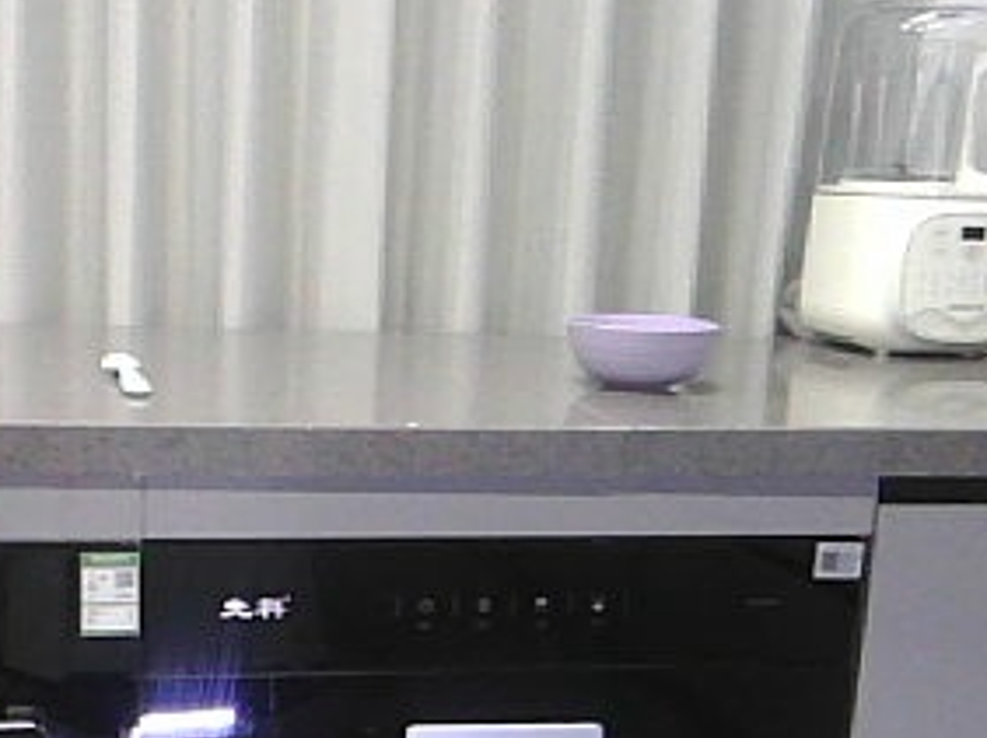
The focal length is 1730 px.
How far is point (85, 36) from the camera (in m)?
1.806
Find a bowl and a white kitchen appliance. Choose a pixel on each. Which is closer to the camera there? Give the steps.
Bowl: at (631, 348), depth ≈ 146.7 cm
White kitchen appliance: at (918, 239), depth ≈ 173.2 cm
Depths: 146.7 < 173.2
Closer: bowl
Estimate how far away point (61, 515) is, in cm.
126.8
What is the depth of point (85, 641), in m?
1.297
